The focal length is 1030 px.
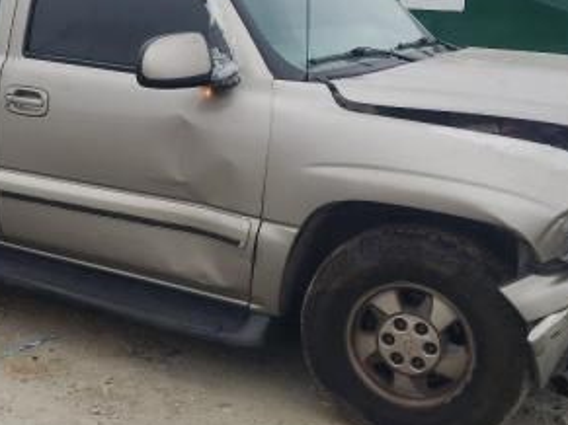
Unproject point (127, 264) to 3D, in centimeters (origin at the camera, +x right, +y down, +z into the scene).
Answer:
(-63, 21, 412)

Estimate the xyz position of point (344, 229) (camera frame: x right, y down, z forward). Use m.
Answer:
(0.22, 0.06, 3.87)

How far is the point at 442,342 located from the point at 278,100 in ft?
3.38

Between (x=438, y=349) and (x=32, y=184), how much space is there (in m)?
1.78

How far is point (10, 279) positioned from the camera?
4327 millimetres

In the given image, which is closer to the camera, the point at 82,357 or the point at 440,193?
the point at 440,193

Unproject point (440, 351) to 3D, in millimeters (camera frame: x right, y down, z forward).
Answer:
(534, 481, 3633)

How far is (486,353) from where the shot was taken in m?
3.53

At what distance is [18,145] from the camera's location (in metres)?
4.24

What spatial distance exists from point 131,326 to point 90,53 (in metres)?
1.33

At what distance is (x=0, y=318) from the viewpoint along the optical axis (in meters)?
4.72

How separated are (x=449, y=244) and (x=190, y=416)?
3.85 ft

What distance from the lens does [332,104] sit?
3.69m

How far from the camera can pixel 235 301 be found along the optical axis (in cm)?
396

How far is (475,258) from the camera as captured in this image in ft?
11.5

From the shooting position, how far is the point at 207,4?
3919mm

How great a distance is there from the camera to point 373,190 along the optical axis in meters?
3.57

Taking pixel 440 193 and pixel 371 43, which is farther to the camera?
pixel 371 43

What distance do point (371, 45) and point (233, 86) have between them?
0.83 metres

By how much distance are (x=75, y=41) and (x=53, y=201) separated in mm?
660
